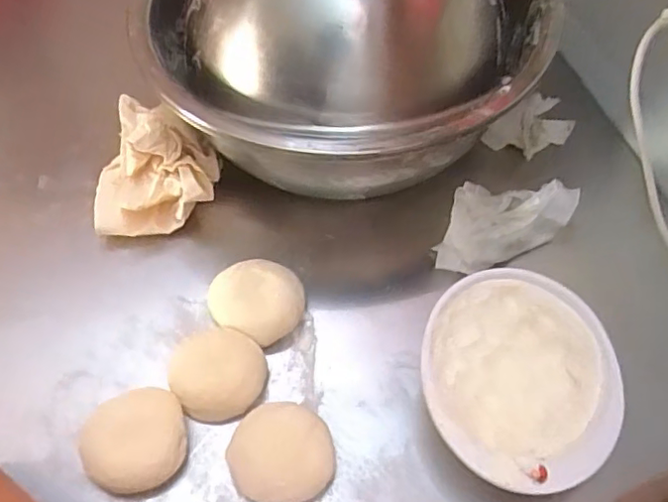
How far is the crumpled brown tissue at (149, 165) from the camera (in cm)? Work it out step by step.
Endpoints: (125, 94), (125, 236)
Physical size ≈ 12.1 cm
Size in the image = 236 - 94 = 142 px
Focal length ≈ 600 px
Depth = focal length · physical size / size in the image = 600 · 12.1 / 142 = 51.1 cm
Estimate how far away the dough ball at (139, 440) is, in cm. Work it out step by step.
Endpoints: (78, 440), (188, 440)
Physical size ≈ 7.1 cm
Size in the image = 188 - 78 = 110 px
Depth = focal length · physical size / size in the image = 600 · 7.1 / 110 = 38.7 cm
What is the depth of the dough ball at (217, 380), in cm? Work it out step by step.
Endpoints: (167, 375), (268, 375)
Physical size ≈ 7.0 cm
Size in the image = 268 - 167 = 101 px
Depth = focal length · physical size / size in the image = 600 · 7.0 / 101 = 41.6 cm
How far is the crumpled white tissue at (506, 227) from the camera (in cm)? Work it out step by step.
Endpoints: (435, 267), (579, 189)
Physical size ≈ 12.8 cm
Size in the image = √((579 - 435)² + (267 - 189)²) = 164 px
Depth = focal length · physical size / size in the image = 600 · 12.8 / 164 = 46.8 cm
